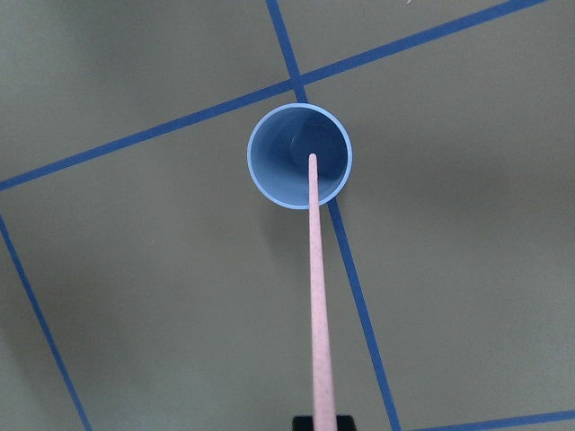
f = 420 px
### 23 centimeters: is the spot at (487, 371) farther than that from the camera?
yes

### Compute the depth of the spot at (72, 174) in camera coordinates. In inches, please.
18.6 inches

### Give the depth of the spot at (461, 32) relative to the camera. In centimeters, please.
36.0 centimeters

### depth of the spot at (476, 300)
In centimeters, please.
40.9 centimeters

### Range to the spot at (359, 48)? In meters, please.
0.380 meters

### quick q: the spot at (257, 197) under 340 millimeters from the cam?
no

